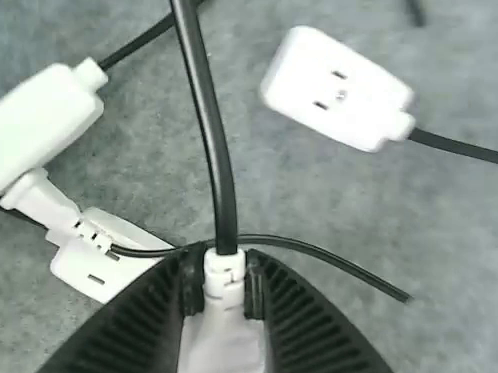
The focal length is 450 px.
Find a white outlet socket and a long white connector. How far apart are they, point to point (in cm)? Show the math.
White outlet socket: pixel (336, 88), depth ≈ 16.1 cm
Long white connector: pixel (19, 143), depth ≈ 14.3 cm
Difference across the image ≈ 10.6 cm
Depth difference = 16.1 − 14.3 = 1.8 cm
Straight-line distance = √(difference across the image² + depth difference²) = √(10.6² + 1.8²) = 10.8 cm
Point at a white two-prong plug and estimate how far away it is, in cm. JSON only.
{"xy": [216, 343], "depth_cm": 12.6}
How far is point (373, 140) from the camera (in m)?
0.171
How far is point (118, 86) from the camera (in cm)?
16.9
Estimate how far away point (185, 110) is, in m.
0.176
